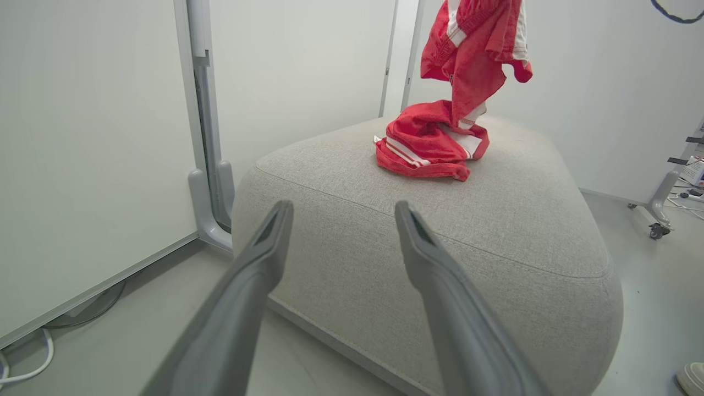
Pixel (498, 307) appears at a camera distance of 0.27 m.
From the camera's viewpoint, the farther of pixel (370, 115) and pixel (561, 51) is pixel (370, 115).
Pixel (316, 234) appears at a camera distance of 0.37 m.
The camera sees pixel (519, 105) at a depth of 1.16 m.
Between pixel (109, 236) and pixel (256, 183), the one more in the foreground is pixel (256, 183).
Between pixel (256, 183) and pixel (109, 236), the distance is 0.34 m.
